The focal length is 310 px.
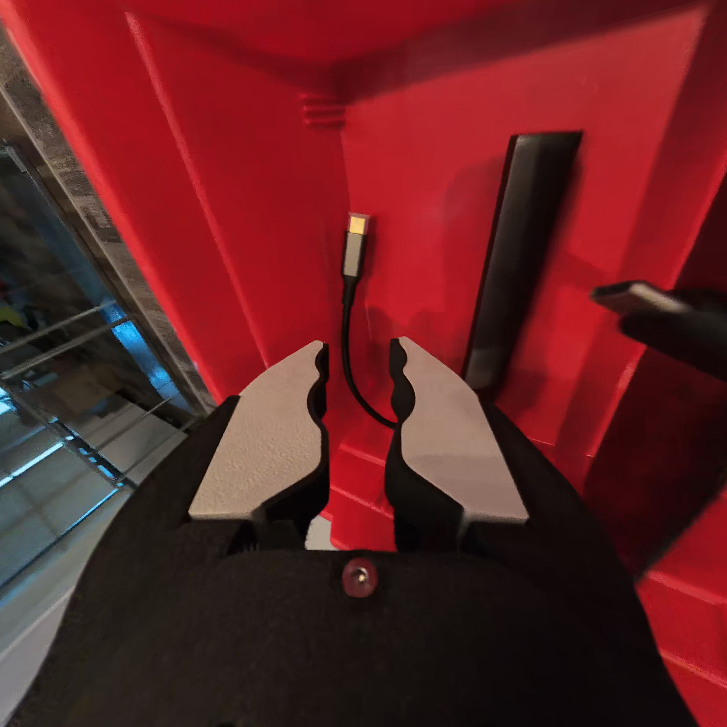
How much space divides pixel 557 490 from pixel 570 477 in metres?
0.12

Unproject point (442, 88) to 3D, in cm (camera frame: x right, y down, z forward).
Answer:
(2.9, -10.1, 11.2)

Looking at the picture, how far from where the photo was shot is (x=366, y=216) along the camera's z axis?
142mm

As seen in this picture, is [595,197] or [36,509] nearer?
[595,197]

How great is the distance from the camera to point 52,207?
196.5cm

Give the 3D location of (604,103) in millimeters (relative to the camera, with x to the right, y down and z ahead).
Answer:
(75, -81, 94)

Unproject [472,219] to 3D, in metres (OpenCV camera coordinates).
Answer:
(0.047, -0.062, 0.131)

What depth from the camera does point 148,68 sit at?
0.08m

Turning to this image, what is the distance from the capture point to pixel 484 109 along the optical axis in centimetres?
10.9

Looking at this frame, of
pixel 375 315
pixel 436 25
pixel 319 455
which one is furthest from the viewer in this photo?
pixel 375 315

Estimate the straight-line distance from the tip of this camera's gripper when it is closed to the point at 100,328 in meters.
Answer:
2.96

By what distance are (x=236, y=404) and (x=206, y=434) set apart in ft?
0.04

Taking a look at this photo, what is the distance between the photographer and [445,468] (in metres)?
0.07

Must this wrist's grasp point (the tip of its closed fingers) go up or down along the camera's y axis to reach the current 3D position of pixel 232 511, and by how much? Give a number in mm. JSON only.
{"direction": "down", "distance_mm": 39}

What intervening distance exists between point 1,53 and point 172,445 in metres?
3.19

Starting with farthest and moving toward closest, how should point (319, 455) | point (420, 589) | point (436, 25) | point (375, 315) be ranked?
1. point (375, 315)
2. point (436, 25)
3. point (319, 455)
4. point (420, 589)

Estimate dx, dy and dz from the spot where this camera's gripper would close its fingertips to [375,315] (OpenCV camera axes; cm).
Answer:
(0.9, -2.1, 4.4)

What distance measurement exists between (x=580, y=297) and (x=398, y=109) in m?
0.11

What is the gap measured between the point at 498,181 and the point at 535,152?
1.9 cm

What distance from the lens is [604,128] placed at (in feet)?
0.32

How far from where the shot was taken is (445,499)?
0.07 metres

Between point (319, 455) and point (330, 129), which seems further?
point (330, 129)

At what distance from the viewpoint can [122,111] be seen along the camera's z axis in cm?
7.8

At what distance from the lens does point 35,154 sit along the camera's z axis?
5.785 ft

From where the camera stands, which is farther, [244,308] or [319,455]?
[244,308]

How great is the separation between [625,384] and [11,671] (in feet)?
11.41

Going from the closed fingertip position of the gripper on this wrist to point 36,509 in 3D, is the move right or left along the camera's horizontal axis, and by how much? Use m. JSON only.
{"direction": "left", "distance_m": 3.510}
